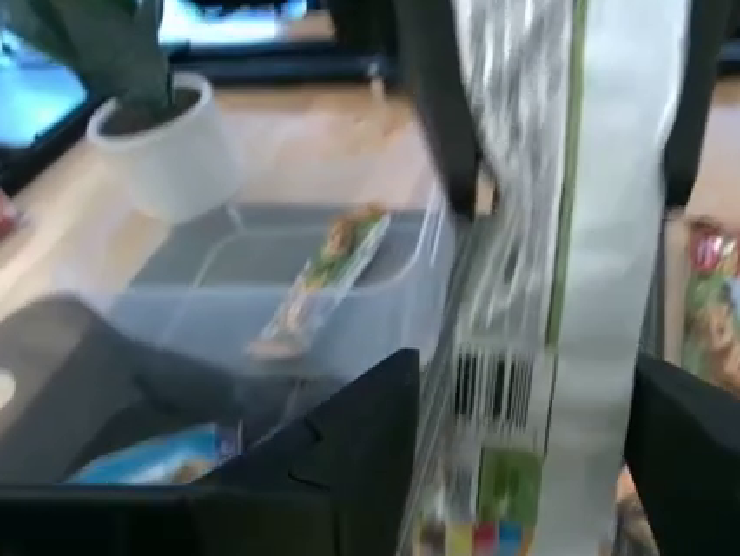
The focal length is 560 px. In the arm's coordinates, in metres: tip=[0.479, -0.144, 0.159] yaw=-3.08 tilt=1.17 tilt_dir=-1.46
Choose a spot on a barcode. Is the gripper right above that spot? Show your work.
Barcode: pixel (495, 388)
Spot straight below the gripper: (498, 371)
Offset right in the picture ≈ -0.001 m
Offset up in the picture ≈ -0.014 m
Picture right, in the arm's axes = (cos(yaw), sin(yaw)) = (cos(-3.08), sin(-3.08)) = (-0.998, -0.062)
Picture up, in the arm's axes = (-sin(yaw), cos(yaw)) = (0.062, -0.998)
Move = offset right · picture right + offset up · picture up = -0.001 · (-0.998, -0.062) + (-0.014) · (0.062, -0.998) = (0.000, 0.014) m
Goal = tip + move = (0.479, -0.144) + (0.000, 0.014) = (0.479, -0.130) m
Distance to move = √(0.000² + 0.014²) = 0.014 m
Lined up (within 0.02 m)? 0.014 < 0.02, so yes
